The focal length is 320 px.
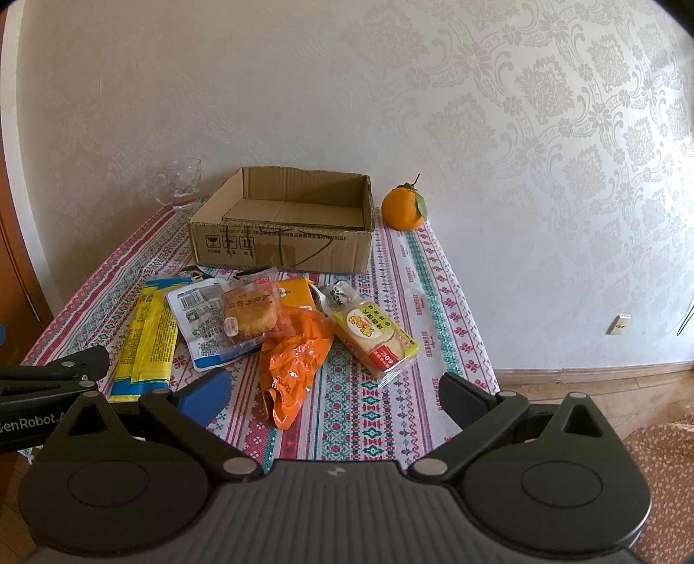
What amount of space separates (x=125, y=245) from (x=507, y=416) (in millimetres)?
585

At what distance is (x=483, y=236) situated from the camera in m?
0.686

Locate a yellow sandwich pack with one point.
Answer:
(377, 336)

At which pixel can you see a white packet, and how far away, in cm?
(199,321), 32.6 cm

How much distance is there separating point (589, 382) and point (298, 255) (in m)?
1.347

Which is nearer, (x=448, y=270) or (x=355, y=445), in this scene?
(x=355, y=445)

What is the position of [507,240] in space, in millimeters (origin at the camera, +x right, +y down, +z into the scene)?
(412, -137, 688)

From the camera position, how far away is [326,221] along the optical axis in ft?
1.873

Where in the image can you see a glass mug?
(179,184)

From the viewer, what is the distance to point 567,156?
548mm

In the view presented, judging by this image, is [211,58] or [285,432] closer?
[285,432]

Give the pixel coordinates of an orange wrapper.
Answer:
[294, 351]

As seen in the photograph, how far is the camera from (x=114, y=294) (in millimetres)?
374

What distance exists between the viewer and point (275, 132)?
0.568 metres

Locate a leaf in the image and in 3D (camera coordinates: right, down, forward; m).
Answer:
(420, 205), at (0.156, -0.166, 0.555)

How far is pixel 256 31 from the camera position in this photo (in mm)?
441

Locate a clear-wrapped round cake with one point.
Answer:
(250, 313)

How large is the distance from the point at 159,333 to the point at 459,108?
63.2 cm

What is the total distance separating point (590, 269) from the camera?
0.719m

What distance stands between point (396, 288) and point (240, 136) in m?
0.434

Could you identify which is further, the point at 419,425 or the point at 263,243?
the point at 263,243

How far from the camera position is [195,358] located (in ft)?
0.974

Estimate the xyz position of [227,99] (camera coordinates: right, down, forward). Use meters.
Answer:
(-0.212, -0.389, 0.524)
